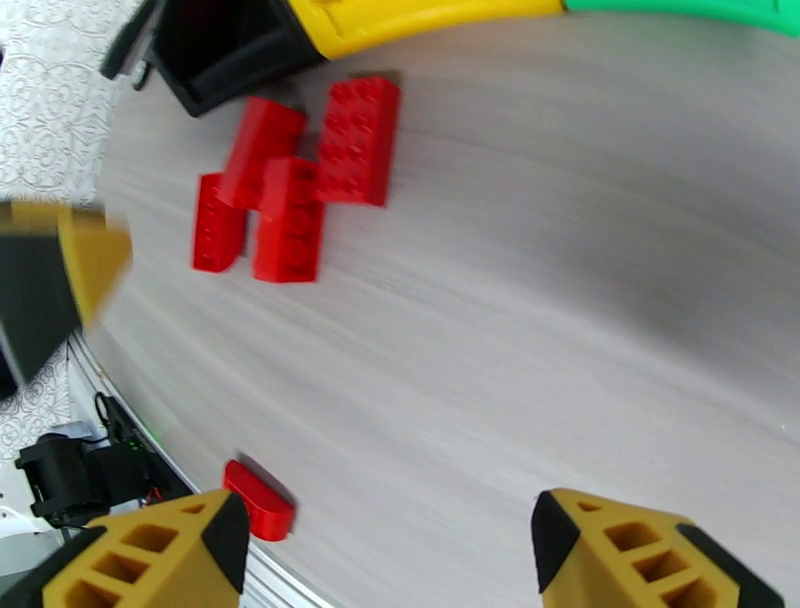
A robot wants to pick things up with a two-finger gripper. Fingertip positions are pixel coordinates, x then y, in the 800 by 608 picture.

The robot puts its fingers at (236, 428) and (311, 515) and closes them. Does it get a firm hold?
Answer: No

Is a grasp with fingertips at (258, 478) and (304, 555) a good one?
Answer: No

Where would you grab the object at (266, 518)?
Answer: [[226, 455], [297, 535]]

